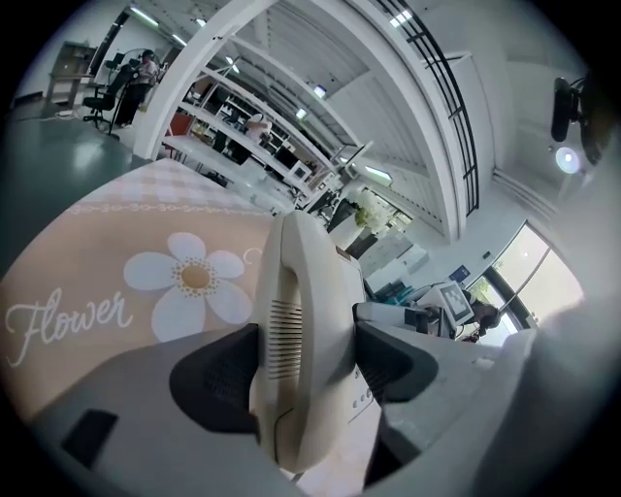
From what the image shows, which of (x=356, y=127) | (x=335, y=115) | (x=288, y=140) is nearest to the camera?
(x=335, y=115)

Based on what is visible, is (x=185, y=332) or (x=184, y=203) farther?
(x=184, y=203)

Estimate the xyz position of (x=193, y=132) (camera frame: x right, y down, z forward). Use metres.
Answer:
(-1.670, -1.708, 1.458)

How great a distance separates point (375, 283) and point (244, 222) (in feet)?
11.48

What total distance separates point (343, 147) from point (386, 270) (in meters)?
2.73

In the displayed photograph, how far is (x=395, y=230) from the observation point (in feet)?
11.35

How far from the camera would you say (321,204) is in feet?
8.12

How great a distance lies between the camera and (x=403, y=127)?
1.70 m

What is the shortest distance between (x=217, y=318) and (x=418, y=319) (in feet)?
0.80

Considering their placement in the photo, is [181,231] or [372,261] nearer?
[181,231]

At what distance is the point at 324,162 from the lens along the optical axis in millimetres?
1475

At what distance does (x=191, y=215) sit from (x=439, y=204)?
3300 mm

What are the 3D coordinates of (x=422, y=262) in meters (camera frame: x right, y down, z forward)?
(2.533, 0.294, 2.758)

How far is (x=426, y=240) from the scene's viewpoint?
2.94 m

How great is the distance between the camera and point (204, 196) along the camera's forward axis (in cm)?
29.9

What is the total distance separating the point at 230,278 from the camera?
8.44 inches

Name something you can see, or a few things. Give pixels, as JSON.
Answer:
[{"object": "handset", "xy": [301, 330]}]

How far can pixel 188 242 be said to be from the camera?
7.78 inches
